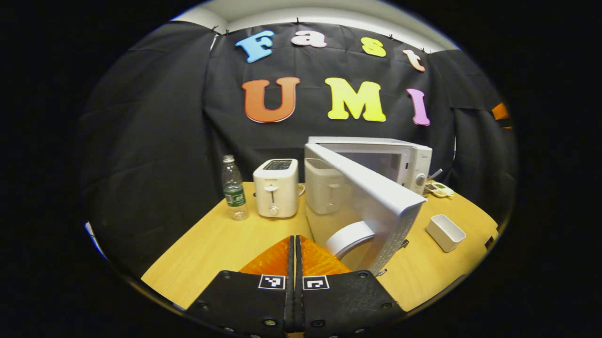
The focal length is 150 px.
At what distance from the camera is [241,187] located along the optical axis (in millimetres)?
414

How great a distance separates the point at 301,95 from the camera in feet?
2.28

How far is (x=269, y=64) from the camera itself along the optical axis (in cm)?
62.9

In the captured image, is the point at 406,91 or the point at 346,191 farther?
the point at 406,91

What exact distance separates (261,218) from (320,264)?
0.38 metres

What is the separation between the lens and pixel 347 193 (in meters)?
0.16

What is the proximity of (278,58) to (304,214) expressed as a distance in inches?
36.13

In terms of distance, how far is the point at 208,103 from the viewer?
62.9 cm

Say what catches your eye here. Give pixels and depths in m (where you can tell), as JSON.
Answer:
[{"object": "water bottle", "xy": [233, 188]}, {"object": "white toaster", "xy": [276, 188], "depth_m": 0.407}]

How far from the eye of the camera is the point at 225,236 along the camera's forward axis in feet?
1.11

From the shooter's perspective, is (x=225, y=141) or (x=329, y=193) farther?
(x=225, y=141)

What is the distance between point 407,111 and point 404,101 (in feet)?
0.27

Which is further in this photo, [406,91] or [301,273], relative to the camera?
[406,91]

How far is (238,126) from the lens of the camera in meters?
0.70

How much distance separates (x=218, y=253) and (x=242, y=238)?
8.3 cm

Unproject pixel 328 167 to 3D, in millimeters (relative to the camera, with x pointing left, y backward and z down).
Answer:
(-40, -210, -7)

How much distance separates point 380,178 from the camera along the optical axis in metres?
0.13

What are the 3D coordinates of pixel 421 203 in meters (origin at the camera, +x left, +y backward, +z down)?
(-0.094, -0.085, 0.028)
